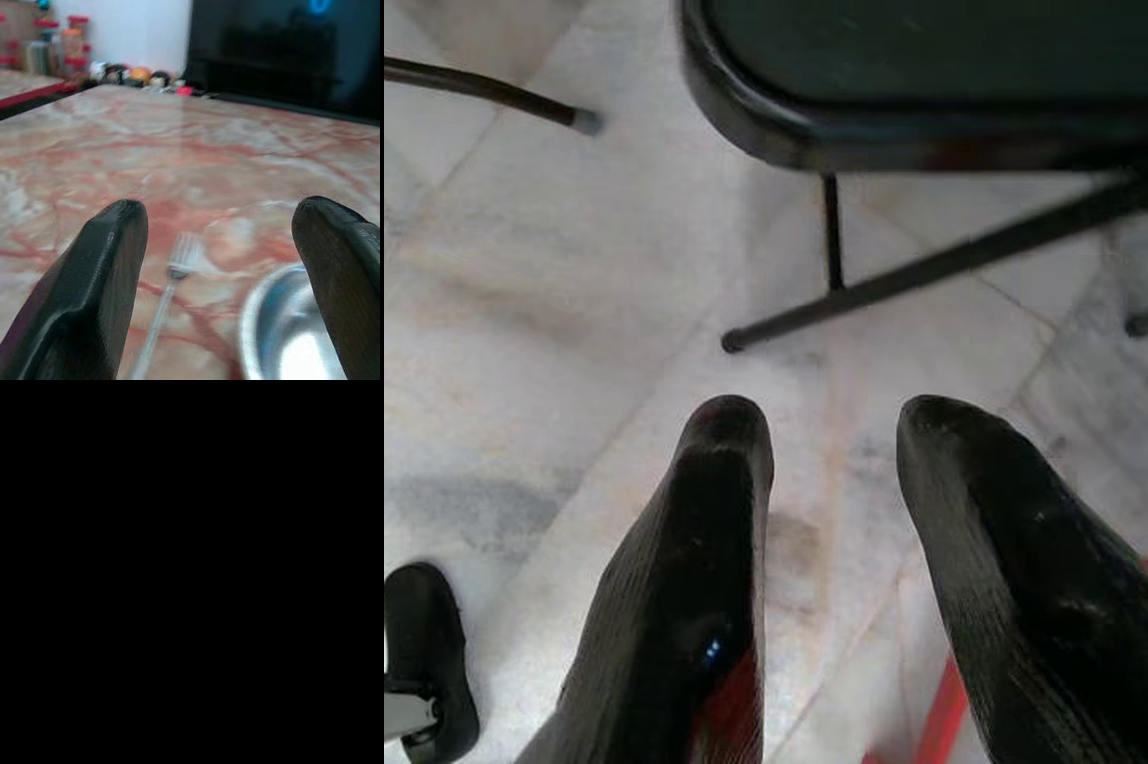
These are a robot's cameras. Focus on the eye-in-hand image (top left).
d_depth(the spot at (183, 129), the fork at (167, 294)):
369 mm
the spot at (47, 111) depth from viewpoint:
671 mm
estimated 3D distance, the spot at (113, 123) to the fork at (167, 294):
449 mm
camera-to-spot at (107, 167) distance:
461 mm
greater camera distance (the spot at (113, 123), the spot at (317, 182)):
The spot at (113, 123)
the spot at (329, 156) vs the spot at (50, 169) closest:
The spot at (50, 169)
